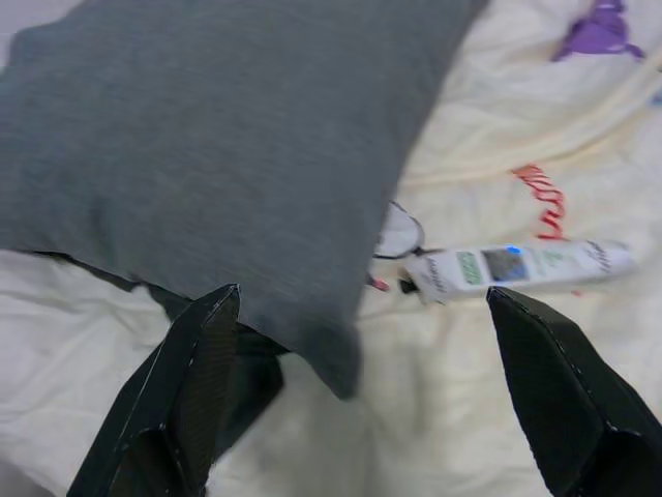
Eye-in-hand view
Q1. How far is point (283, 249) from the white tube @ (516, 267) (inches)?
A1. 6.5 inches

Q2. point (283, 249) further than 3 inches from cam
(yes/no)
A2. Yes

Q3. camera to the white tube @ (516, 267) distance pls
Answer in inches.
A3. 10.7 inches

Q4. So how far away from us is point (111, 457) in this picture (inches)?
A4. 2.4 inches

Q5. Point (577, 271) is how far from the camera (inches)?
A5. 10.7 inches

